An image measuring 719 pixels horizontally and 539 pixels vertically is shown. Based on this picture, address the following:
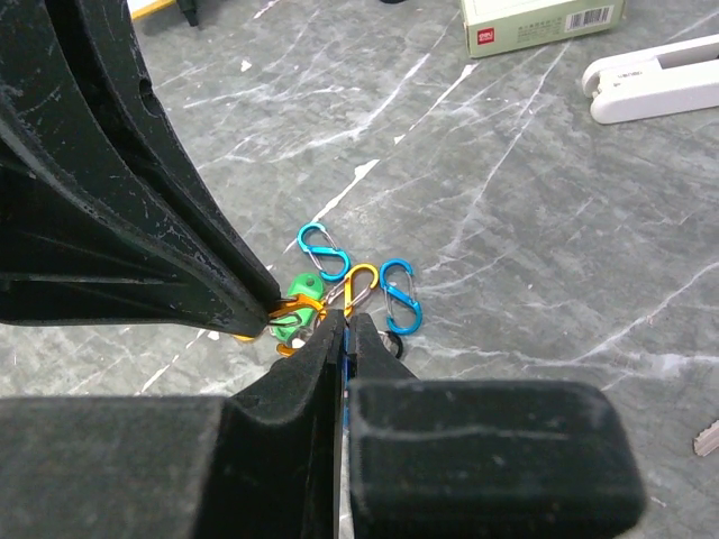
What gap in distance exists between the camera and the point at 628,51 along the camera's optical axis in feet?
1.087

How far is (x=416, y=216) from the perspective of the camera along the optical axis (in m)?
0.313

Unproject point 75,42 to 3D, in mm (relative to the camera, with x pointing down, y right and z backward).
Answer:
(-45, -59, -88)

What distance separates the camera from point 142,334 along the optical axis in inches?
12.69

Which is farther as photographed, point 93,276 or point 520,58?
point 520,58

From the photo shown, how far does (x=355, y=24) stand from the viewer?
1.334 feet

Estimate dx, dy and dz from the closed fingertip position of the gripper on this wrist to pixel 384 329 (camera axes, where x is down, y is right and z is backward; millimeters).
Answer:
(24, 14, -136)

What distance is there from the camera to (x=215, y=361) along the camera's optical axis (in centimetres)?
30.2

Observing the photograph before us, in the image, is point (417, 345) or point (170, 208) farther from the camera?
point (417, 345)

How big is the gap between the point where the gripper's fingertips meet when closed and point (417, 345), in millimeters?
136

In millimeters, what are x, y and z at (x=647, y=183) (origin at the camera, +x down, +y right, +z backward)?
(-54, 183, -287)

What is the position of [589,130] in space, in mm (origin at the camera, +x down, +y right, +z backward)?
(-96, 157, -311)

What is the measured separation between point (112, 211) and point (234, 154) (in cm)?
29.4

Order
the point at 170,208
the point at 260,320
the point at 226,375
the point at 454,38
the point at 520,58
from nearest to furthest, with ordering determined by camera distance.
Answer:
the point at 170,208 < the point at 260,320 < the point at 226,375 < the point at 520,58 < the point at 454,38

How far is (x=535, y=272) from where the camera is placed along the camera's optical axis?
280mm

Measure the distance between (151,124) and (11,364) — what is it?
335mm

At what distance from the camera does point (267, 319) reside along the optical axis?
0.504 feet

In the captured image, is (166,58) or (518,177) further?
(166,58)

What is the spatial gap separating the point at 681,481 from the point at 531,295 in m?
0.119

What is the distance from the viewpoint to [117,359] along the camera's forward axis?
31.8 cm

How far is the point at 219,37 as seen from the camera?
17.36 inches

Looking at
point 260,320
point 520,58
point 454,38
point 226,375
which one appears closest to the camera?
point 260,320

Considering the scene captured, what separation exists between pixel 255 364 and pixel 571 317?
202 millimetres

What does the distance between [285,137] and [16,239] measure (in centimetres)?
27.7

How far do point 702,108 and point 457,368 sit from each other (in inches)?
9.64

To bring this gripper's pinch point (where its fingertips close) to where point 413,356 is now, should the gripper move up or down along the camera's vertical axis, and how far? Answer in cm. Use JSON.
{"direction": "down", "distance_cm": 3.9}

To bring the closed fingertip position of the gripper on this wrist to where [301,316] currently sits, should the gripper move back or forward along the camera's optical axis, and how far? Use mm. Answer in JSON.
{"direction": "forward", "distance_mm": 147}
